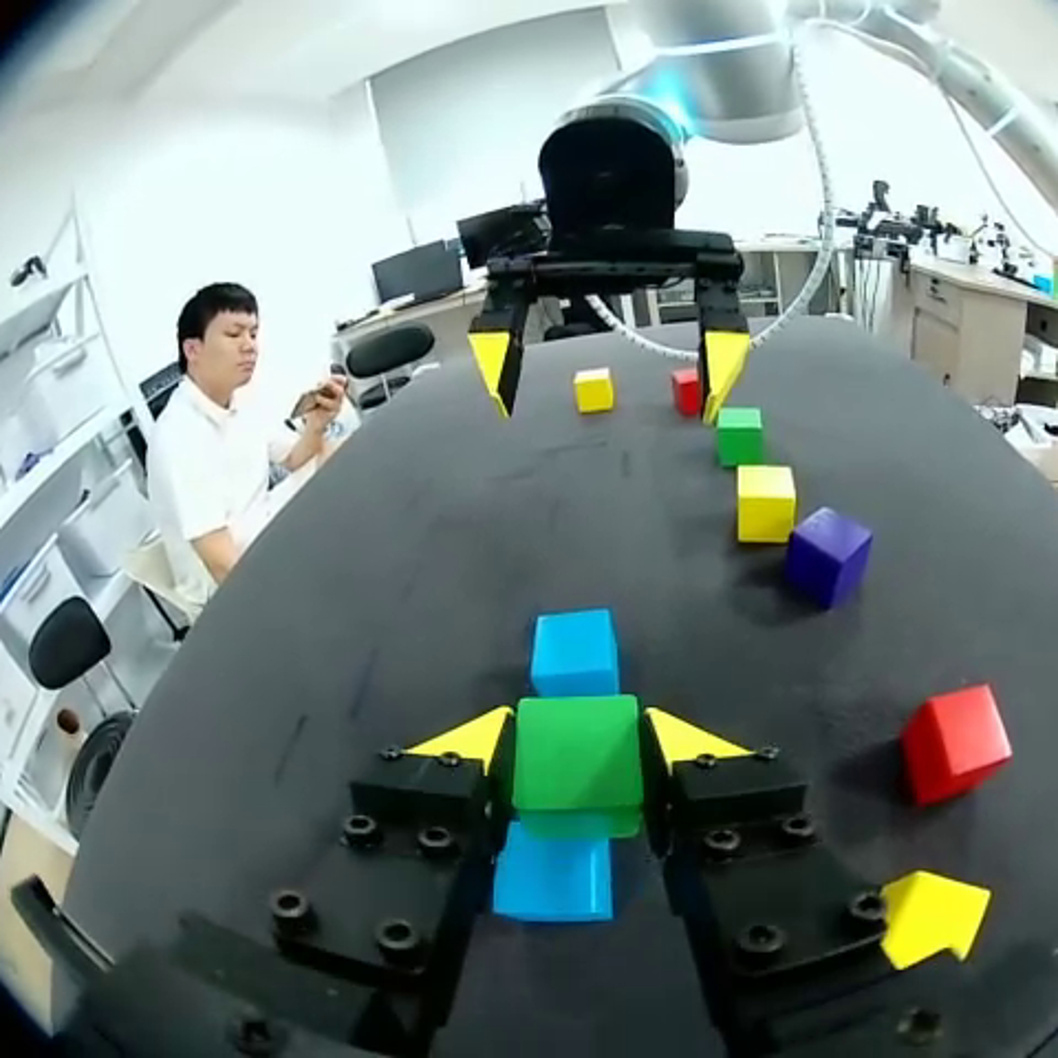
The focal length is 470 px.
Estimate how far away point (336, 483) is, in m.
0.421
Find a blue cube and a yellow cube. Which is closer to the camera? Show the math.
Blue cube: pixel (571, 651), depth ≈ 17.3 cm
Yellow cube: pixel (763, 486), depth ≈ 22.8 cm
Compare the depths: 17.3 < 22.8
Answer: blue cube
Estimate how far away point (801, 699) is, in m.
0.164
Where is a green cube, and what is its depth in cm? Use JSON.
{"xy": [739, 424], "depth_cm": 28.4}
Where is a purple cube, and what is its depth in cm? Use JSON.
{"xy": [827, 556], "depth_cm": 18.2}
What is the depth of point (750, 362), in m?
0.455
